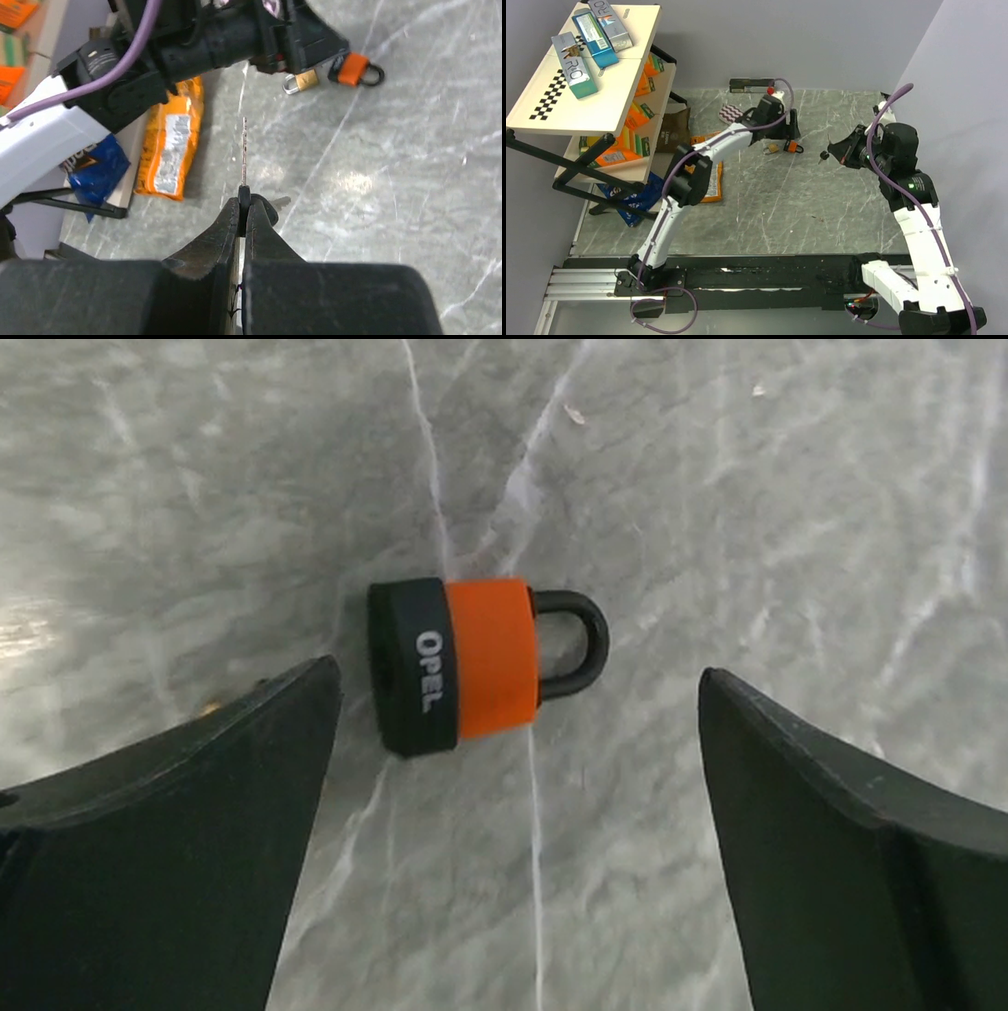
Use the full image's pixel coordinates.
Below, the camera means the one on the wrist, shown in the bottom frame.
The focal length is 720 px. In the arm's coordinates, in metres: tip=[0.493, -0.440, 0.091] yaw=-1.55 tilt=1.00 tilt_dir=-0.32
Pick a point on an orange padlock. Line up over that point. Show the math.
Orange padlock: pixel (479, 670)
Going straight down, the gripper lands at: (450, 668)
Offset right in the picture ≈ 0.009 m
Offset up in the picture ≈ 0.000 m
Picture right, in the arm's axes = (cos(yaw), sin(yaw)) = (cos(-1.55), sin(-1.55)) = (0.021, -1.000)
Picture up, in the arm's axes = (-sin(yaw), cos(yaw)) = (1.000, 0.021)
Move = offset right × picture right + offset up × picture up = 0.009 × (0.021, -1.000) + 0.000 × (1.000, 0.021) = (0.000, -0.009) m
Target = tip + move = (0.493, -0.440) + (0.000, -0.009) = (0.493, -0.449) m
Length of the move = √(0.000² + (-0.009)²) = 0.009 m
Lined up already (within 0.02 m)? 0.009 < 0.02, so yes
